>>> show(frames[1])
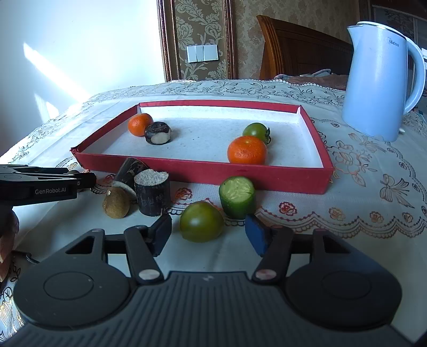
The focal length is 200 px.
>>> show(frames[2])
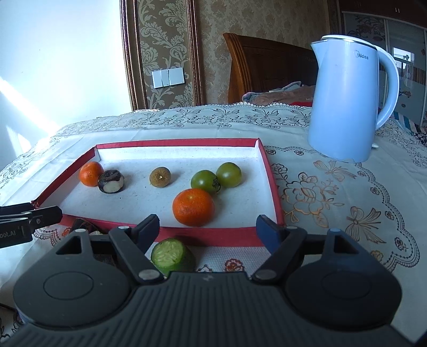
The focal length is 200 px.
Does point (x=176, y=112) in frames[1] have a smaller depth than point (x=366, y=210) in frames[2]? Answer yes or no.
No
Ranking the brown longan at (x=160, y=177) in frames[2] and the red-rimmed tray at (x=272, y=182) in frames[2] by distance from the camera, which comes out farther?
brown longan
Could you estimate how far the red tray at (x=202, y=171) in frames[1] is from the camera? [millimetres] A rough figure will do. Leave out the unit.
197
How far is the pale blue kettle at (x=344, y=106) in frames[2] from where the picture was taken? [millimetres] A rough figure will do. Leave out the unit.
277
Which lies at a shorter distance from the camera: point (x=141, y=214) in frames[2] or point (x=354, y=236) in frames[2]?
point (x=354, y=236) in frames[2]
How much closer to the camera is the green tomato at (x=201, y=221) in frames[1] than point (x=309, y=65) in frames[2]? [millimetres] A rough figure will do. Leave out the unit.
1431
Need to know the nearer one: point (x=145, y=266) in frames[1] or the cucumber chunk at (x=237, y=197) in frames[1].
point (x=145, y=266) in frames[1]
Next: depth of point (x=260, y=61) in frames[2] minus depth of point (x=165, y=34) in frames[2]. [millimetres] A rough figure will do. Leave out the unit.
352
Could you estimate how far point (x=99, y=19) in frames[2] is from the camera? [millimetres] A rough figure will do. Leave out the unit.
635
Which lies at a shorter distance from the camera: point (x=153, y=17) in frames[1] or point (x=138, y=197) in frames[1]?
point (x=138, y=197) in frames[1]
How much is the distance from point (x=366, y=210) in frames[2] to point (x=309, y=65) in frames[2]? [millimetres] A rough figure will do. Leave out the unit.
1921
